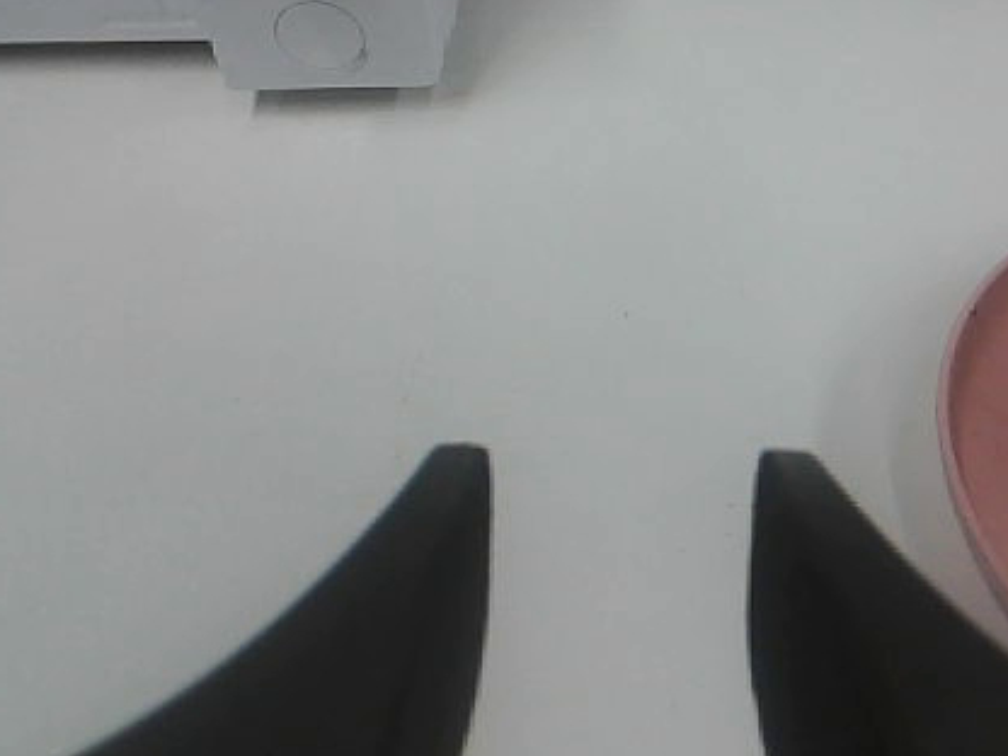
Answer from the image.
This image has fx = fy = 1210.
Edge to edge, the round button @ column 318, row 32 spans 0.032 m.
